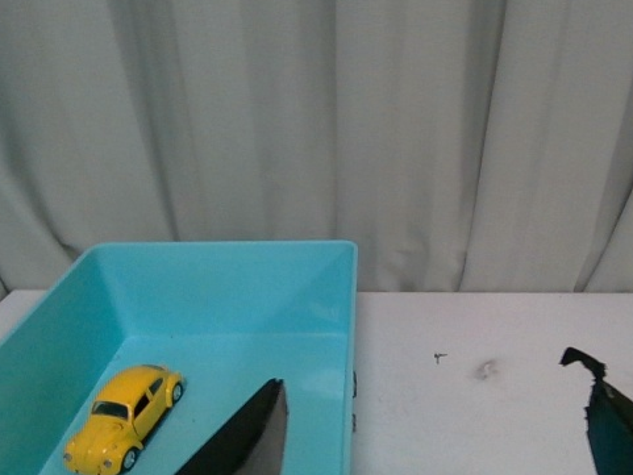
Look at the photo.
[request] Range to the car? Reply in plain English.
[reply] The car has a depth from the camera of 382mm.
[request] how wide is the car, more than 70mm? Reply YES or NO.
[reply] NO.
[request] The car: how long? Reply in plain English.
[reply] End to end, the car spans about 93mm.
